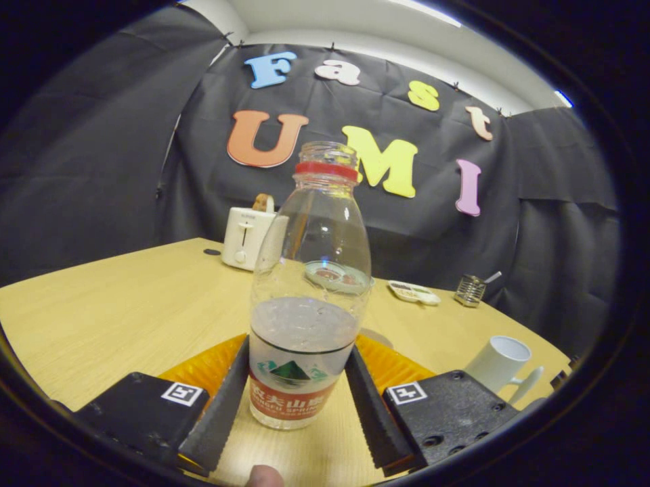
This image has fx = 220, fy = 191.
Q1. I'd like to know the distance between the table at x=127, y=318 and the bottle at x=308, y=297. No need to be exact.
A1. 0.27 metres

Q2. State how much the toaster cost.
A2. Can't tell from the photo.

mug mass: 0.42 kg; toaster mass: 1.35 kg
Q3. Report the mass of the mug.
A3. 0.42 kg

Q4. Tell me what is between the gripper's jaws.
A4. A clear plastic bottle with some liquid in it is between the jaws.

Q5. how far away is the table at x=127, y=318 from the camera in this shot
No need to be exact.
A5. 0.17 metres

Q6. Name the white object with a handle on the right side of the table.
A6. It is a white mug.

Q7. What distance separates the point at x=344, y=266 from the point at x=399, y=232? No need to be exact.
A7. 0.81 metres

